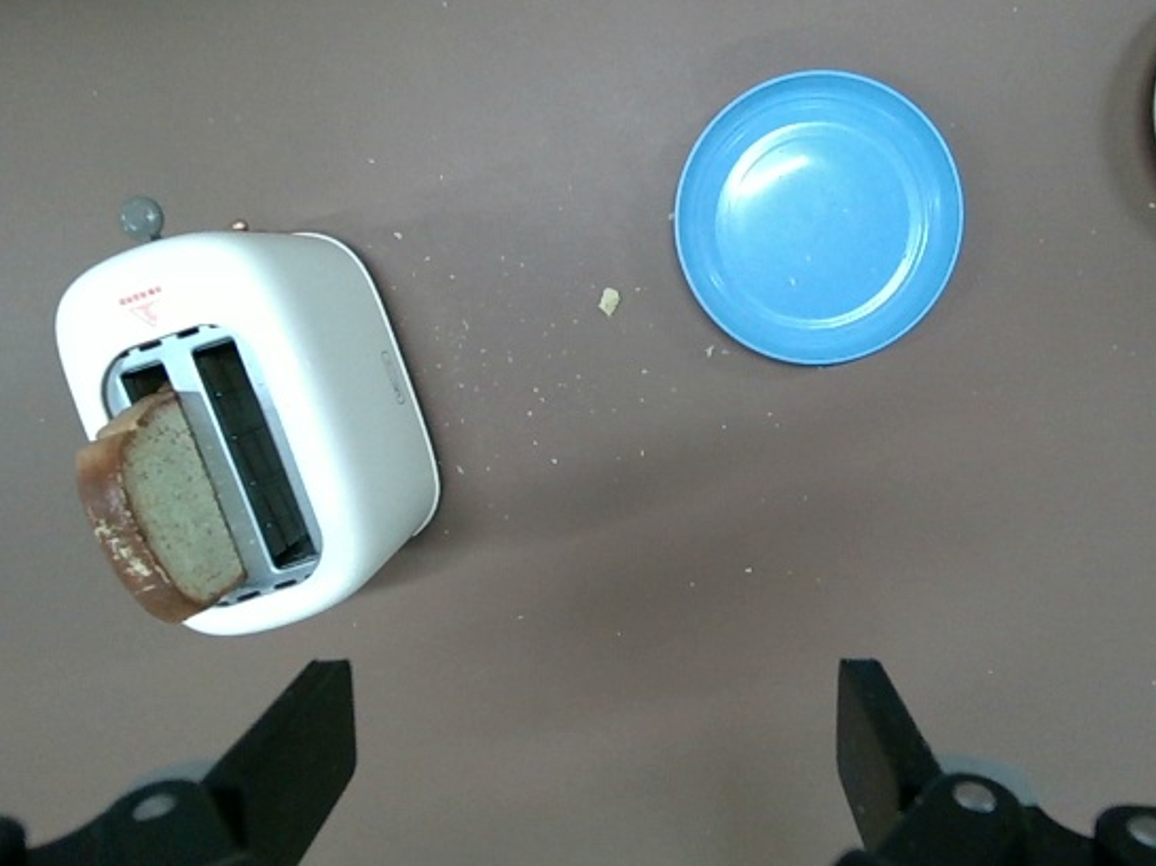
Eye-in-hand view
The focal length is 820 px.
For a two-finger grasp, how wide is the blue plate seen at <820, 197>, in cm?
19.8 centimeters
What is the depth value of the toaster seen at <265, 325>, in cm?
43.2 centimeters
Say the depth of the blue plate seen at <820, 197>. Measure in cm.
57.4 centimeters
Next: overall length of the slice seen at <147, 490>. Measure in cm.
10.2 centimeters
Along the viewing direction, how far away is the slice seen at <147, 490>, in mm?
387 millimeters
